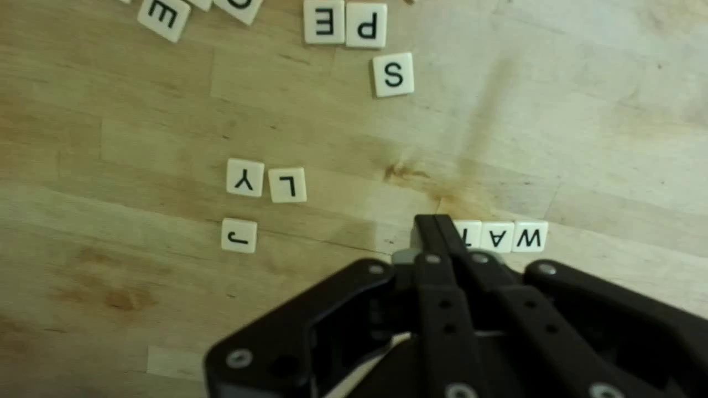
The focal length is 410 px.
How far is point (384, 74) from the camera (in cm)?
19.7
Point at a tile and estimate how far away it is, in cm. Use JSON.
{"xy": [325, 18], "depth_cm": 18.7}
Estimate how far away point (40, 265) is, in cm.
23.6
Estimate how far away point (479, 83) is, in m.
0.203
